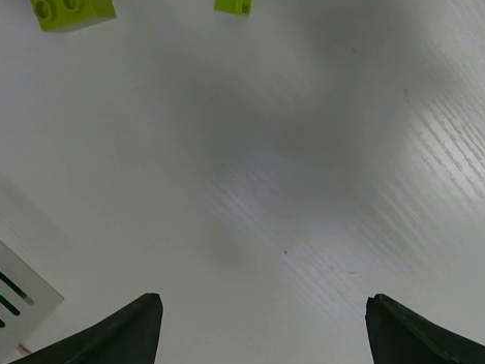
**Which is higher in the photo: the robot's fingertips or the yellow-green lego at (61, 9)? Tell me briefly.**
In the photo, the yellow-green lego at (61, 9) appears higher than the robot's fingertips.

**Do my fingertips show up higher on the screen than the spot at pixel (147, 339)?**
Yes.

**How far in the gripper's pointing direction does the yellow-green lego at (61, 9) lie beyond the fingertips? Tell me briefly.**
Looks like 12.7 cm.

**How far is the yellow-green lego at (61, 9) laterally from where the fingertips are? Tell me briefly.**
About 9.4 cm to the left.

